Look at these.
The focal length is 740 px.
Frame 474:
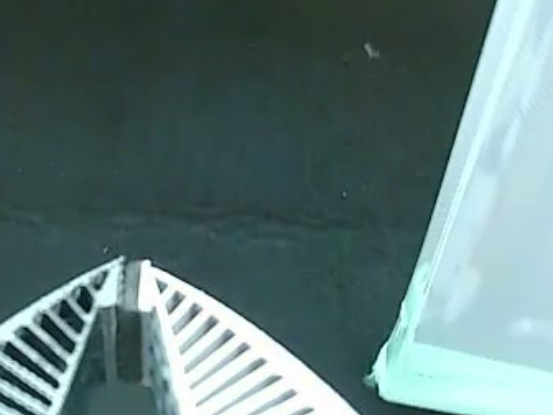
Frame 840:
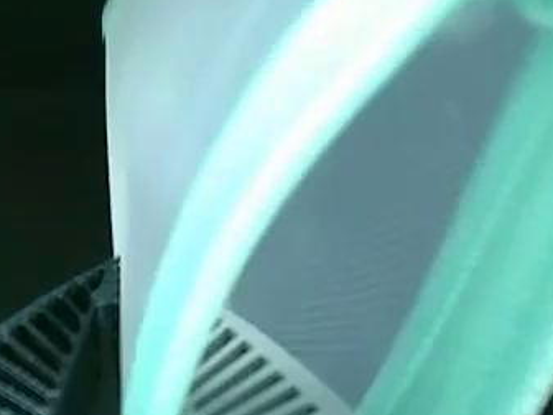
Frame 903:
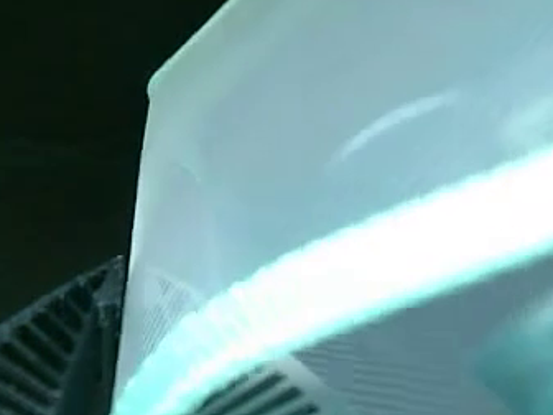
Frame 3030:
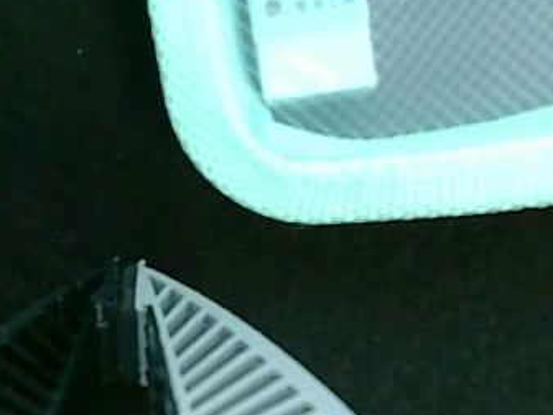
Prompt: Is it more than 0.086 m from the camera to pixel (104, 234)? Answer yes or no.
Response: Yes

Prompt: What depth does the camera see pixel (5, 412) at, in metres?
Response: Its depth is about 0.098 m.

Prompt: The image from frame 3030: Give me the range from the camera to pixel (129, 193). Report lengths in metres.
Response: It's about 0.150 m away.

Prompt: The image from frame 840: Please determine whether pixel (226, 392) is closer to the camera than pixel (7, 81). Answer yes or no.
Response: Yes

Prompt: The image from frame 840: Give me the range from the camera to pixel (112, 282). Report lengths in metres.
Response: It's 0.131 m away.

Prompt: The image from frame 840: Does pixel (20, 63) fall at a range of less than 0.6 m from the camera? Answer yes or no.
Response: Yes

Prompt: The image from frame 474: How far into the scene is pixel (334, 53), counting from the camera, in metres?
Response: 0.362 m, roughly.

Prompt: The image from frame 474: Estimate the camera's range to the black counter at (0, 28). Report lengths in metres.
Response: Maybe 0.388 m.

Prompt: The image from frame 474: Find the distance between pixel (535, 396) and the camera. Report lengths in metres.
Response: Its depth is about 0.309 m.

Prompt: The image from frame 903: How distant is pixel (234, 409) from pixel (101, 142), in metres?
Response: roughly 0.167 m

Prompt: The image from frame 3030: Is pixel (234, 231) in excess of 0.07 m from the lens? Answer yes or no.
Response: Yes

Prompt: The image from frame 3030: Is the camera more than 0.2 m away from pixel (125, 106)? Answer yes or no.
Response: No

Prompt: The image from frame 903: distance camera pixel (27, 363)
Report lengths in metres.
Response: About 0.104 m.

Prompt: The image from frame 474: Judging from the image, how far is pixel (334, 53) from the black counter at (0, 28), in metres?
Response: About 0.181 m.

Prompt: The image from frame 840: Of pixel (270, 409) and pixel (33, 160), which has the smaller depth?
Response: Pixel (270, 409) is the nearer one.

